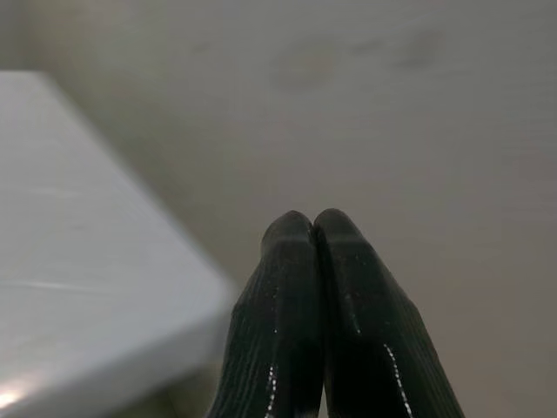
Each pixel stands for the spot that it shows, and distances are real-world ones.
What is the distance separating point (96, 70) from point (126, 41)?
0.355 ft

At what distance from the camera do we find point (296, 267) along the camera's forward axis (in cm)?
6.8

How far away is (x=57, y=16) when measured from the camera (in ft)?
2.965

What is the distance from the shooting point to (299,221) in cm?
8.7

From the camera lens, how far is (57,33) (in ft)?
3.000

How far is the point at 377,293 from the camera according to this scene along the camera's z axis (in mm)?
63

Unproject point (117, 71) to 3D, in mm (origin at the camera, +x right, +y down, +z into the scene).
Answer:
(-405, -334, 880)

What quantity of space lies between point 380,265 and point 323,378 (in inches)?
0.96

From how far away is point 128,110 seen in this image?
2.874 ft

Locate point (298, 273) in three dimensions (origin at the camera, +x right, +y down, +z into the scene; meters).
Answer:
(0.004, 0.013, 0.067)

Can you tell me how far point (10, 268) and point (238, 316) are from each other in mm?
244

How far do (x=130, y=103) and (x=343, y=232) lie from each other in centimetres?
92.4

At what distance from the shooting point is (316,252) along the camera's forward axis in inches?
3.00

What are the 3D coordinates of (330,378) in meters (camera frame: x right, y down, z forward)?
(0.009, 0.032, 0.064)

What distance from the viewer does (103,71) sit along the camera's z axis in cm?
88.5

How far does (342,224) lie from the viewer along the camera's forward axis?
0.274ft
